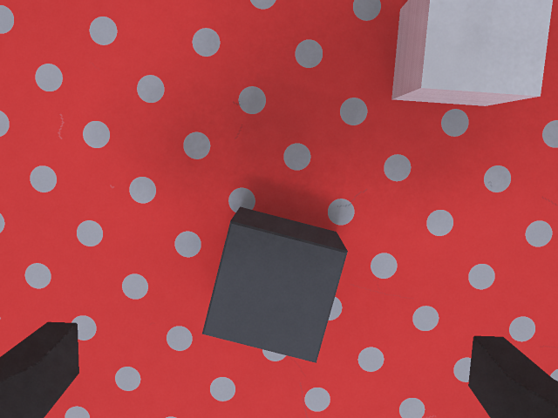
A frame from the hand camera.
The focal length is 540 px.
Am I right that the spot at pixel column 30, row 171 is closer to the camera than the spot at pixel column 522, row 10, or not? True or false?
false
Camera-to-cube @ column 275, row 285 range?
Close to 230 mm.
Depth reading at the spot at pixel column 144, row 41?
That's 268 mm.
